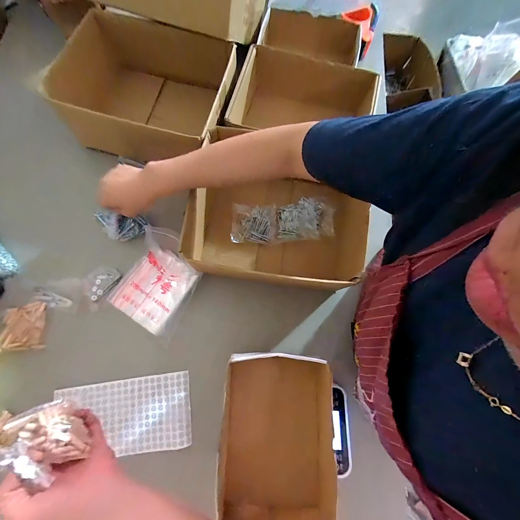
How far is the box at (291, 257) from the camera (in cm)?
50.0
